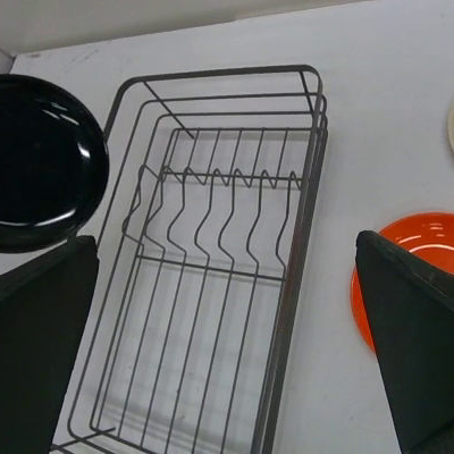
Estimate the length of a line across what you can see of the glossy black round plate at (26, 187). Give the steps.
Actual span ≈ 14.7 cm
Edges: (8, 76), (16, 252)
Apparent span = √((16 - 8)² + (252 - 76)²) = 176 px
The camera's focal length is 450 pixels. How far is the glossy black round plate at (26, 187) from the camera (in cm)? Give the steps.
Depth = focal length × actual span / apparent span = 450 × 14.7 / 176 = 37.6 cm
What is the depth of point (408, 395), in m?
0.104
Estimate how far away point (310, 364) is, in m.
0.427
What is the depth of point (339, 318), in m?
0.432
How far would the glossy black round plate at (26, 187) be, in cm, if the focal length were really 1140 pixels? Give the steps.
Depth = focal length × actual span / apparent span = 1140 × 14.7 / 176 = 95.2 cm
